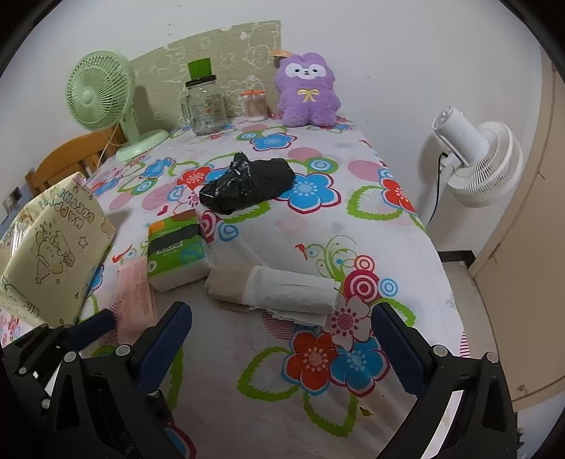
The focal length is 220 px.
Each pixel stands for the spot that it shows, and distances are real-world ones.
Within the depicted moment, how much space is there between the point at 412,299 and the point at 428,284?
25mm

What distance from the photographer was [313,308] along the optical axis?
13.5cm

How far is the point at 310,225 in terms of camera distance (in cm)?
20.4

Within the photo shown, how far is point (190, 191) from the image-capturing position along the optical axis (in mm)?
262

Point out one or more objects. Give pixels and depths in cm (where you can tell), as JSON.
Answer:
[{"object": "white fan", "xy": [477, 162]}, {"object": "green fan", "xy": [102, 91]}, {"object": "wooden chair", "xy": [67, 159]}, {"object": "purple plush toy", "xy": [307, 91], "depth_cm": 37.7}, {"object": "glass jar", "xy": [205, 106]}]

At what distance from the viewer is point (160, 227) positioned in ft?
0.600

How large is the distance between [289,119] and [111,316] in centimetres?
45.2

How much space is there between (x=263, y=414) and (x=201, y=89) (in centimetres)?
53.7

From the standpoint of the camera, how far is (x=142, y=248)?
20.1 cm

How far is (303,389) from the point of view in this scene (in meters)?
0.108

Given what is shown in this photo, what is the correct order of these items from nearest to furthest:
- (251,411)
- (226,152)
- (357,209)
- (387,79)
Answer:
1. (251,411)
2. (357,209)
3. (226,152)
4. (387,79)

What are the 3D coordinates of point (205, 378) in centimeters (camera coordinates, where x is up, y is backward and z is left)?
(-8.8, -11.4, 4.8)

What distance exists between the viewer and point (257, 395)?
10.7cm

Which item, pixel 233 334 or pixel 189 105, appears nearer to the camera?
pixel 233 334

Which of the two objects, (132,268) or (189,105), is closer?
(132,268)

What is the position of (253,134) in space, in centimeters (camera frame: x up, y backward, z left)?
(21.9, -40.4, 5.5)

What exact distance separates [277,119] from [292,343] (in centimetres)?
50.9

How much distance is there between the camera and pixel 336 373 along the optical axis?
0.113 m
